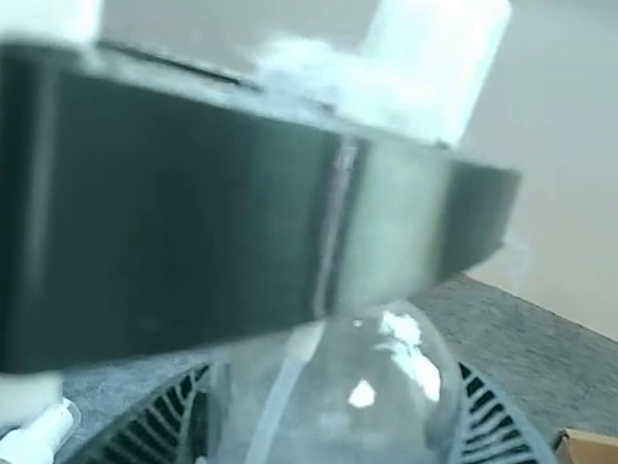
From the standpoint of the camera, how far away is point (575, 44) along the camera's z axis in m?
0.402

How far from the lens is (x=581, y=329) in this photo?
0.441 meters

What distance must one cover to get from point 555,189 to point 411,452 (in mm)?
373

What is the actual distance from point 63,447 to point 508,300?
0.331 meters

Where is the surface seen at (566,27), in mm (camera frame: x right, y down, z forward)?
(166, -132, 402)

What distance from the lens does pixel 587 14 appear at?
39.4cm

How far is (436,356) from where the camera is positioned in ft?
0.356

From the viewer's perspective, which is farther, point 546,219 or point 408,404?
point 546,219

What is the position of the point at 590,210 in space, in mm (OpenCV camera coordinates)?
(195, -15, 426)

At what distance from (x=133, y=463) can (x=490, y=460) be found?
0.055 metres

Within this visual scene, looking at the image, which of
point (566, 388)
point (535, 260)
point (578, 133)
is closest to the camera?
point (566, 388)

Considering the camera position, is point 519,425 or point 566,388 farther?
point 566,388

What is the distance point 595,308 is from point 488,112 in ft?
0.528

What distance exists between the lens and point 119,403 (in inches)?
11.18

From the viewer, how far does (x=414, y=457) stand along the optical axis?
0.101 meters

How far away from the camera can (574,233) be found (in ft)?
1.427

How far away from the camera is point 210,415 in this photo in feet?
0.355

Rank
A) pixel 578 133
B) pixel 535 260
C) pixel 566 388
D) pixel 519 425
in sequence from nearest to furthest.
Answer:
1. pixel 519 425
2. pixel 566 388
3. pixel 578 133
4. pixel 535 260

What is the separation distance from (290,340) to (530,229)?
1.264ft

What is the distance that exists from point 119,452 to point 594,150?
1.321ft

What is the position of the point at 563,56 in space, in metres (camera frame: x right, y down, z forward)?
(0.167, -0.115, 0.408)

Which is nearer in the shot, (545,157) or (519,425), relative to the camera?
(519,425)

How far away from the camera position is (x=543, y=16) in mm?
407
